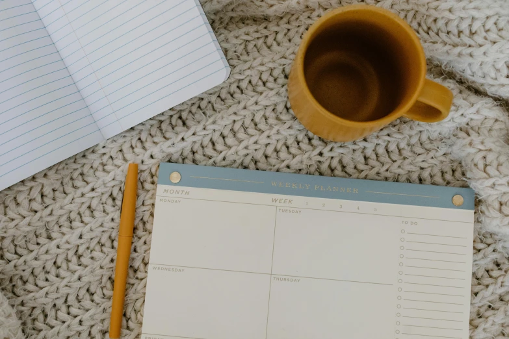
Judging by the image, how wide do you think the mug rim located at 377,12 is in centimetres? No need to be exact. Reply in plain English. Just about 8 cm.
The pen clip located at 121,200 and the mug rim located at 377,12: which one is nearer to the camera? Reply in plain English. The mug rim.
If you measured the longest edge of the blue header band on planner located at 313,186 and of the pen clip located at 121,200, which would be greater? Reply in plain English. The blue header band on planner is bigger in reality.
